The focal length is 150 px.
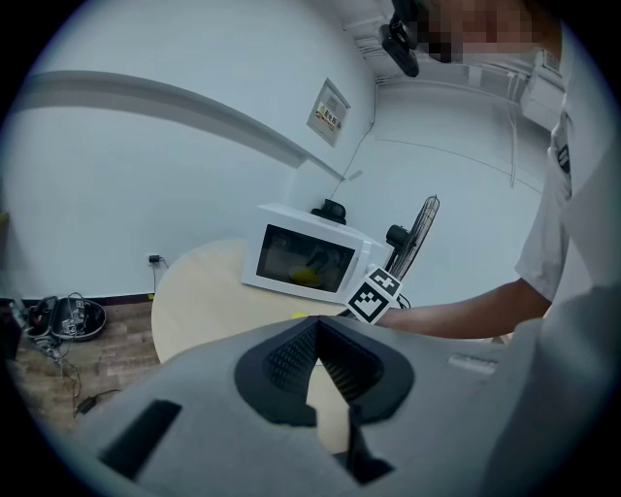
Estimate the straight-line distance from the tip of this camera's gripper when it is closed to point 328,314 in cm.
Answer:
38.5

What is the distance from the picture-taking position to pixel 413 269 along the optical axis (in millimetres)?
1267

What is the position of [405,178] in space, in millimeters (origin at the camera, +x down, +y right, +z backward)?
(-739, 988, -1353)

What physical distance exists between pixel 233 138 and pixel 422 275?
77.71 inches

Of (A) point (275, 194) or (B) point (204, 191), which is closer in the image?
(B) point (204, 191)

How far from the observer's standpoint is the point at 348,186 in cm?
171.8

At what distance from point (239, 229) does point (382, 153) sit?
5.849ft

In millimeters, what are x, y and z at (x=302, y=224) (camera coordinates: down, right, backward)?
(-58, -32, -394)

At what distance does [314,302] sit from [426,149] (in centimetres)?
190.8

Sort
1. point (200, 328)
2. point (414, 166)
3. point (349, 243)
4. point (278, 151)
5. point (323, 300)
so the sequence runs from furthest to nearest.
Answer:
point (414, 166), point (278, 151), point (323, 300), point (349, 243), point (200, 328)

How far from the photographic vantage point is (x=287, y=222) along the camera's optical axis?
38.7 cm

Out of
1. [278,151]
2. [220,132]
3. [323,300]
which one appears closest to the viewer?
[323,300]

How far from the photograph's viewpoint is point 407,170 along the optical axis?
1.339m

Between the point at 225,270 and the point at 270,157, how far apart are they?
1.046 m

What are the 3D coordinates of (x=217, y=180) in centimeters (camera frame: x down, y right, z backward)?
(-47.7, -69.2, -89.0)

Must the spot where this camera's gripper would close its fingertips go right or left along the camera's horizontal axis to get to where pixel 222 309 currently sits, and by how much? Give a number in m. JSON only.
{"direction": "left", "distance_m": 0.241}

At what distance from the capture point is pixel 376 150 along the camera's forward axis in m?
1.524

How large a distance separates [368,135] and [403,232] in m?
1.455

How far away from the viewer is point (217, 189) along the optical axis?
92.0 centimetres

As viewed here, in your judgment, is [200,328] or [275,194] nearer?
[200,328]

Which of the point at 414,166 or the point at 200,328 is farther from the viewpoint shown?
the point at 414,166

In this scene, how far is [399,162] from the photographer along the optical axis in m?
1.383

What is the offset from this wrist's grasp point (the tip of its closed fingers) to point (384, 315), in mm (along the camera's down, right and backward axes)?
(76, 123, -130)

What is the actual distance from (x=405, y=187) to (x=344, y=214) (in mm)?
744

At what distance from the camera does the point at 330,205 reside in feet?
5.322

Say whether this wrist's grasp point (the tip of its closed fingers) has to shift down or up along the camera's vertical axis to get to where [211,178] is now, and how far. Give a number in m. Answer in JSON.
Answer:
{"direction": "up", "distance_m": 0.532}

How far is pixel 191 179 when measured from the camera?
0.755m
